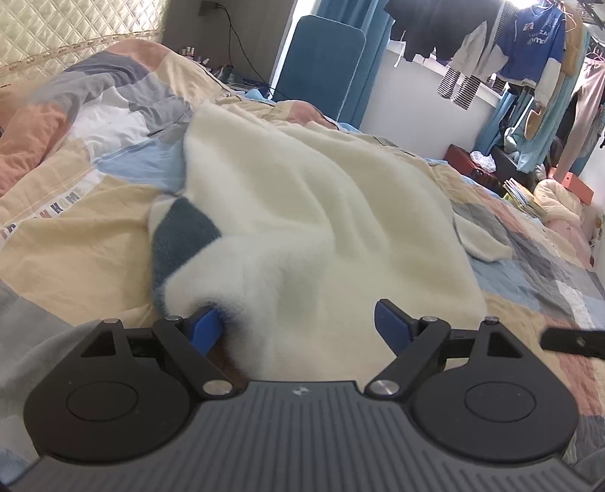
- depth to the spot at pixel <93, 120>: 0.37m
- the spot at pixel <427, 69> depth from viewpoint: 1.76m
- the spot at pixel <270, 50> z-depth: 1.16m
